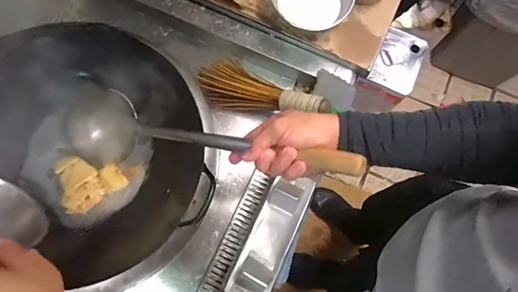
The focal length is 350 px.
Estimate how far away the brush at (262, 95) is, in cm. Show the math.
Opposite edges: (209, 64), (327, 113)
True size across the view ≈ 26.9 cm
Size in pixels = sqrt((327 - 209)^2 + (113 - 64)^2) = 128 px
Depth = focal length * true size / size in pixels = 350 * 26.9 / 128 = 73.6 cm
